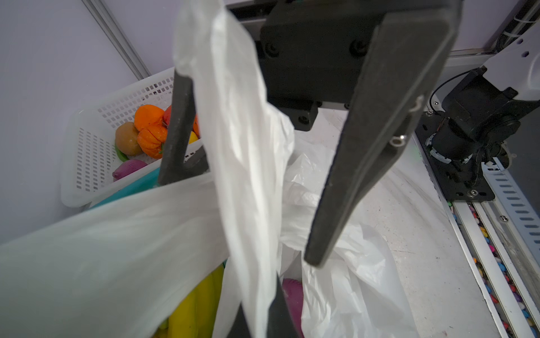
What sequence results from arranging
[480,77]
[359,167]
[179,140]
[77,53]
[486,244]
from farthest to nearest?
[77,53] > [486,244] > [480,77] > [179,140] > [359,167]

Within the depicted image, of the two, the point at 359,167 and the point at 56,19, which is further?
the point at 56,19

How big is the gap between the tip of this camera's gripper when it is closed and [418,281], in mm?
314

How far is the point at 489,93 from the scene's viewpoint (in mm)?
265

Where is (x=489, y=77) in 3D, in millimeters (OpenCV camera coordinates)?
(316, -117, 266)

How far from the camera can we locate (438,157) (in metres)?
0.37

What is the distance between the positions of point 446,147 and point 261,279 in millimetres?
441

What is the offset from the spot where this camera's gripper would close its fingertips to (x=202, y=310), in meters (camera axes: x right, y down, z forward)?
(-0.076, 0.115, 0.139)

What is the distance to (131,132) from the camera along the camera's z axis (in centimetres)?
43.7

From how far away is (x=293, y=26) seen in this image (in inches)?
2.87

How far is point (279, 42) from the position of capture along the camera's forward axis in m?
0.08

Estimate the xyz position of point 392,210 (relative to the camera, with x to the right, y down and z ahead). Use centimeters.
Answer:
(22.6, 7.3, 33.6)

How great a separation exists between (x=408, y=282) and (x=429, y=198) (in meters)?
0.15

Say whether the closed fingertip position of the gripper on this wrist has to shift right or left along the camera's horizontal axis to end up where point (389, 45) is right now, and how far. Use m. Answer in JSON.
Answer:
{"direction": "right", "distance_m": 0.038}

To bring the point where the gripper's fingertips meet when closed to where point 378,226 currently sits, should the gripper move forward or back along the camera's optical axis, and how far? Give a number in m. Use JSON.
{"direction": "forward", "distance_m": 0.230}

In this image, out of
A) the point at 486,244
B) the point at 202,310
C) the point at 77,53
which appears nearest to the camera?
the point at 202,310

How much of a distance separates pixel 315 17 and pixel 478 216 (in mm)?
442

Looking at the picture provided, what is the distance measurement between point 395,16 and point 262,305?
9.7cm

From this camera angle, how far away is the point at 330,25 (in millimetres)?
68

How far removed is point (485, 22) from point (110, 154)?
97.1 cm

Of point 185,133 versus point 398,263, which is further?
point 398,263

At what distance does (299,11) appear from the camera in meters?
0.07

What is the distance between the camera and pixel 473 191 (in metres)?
0.33

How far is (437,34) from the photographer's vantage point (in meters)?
0.05

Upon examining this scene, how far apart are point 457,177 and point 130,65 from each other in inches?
33.09

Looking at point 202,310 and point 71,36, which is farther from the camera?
point 71,36

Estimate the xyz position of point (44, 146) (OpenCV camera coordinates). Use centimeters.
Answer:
(-43.4, -3.8, 37.2)
